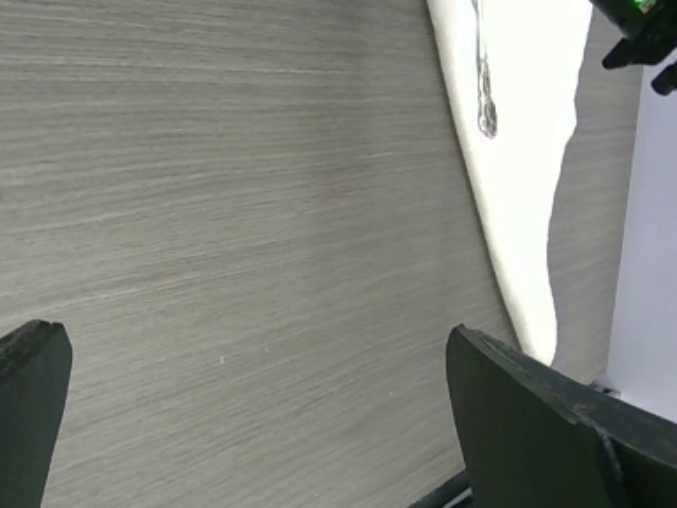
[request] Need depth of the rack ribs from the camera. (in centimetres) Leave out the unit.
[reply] No rack ribs in this image.
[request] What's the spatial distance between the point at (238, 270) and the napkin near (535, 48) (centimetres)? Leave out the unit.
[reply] 36.0
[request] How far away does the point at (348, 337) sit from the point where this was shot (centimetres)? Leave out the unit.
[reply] 46.3
